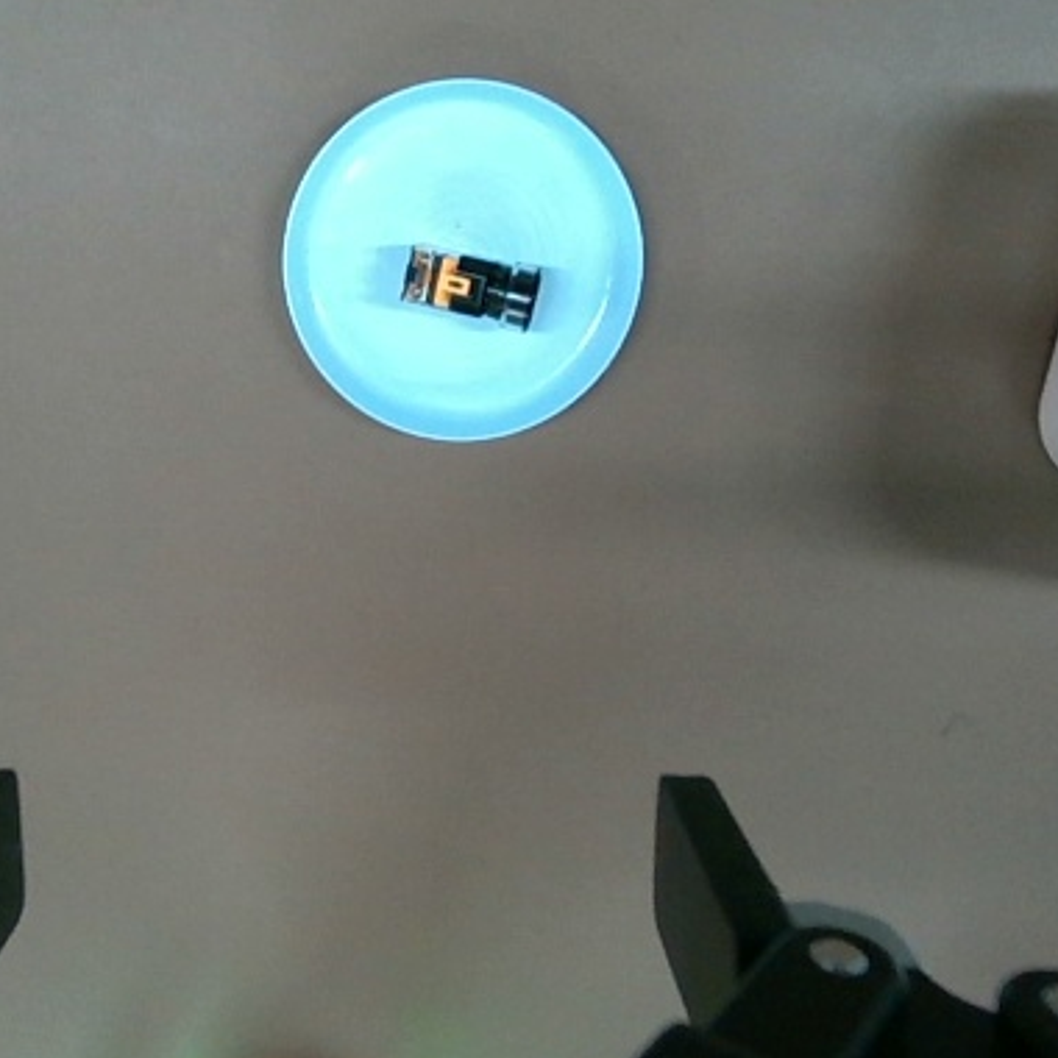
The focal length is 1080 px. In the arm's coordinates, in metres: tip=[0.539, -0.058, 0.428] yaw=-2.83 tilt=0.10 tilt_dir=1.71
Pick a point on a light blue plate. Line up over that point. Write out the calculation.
Light blue plate: pixel (458, 165)
Where the gripper would land: (401, 396)
Gap right in the image ≈ 0.032 m
Gap up in the image ≈ 0.121 m
Image right, in the arm's axes = (cos(yaw), sin(yaw)) = (cos(-2.83), sin(-2.83)) = (-0.952, -0.307)
Image up, in the arm's axes = (-sin(yaw), cos(yaw)) = (0.307, -0.952)
Move = gap right · image right + gap up · image up = 0.032 · (-0.952, -0.307) + 0.121 · (0.307, -0.952) = (0.007, -0.125) m
New position = tip + move = (0.539, -0.058) + (0.007, -0.125) = (0.546, -0.183) m
Length of the move = √(0.007² + (-0.125)²) = 0.125 m
Already lined up (within 0.02 m)? 0.125 ≥ 0.02, so no
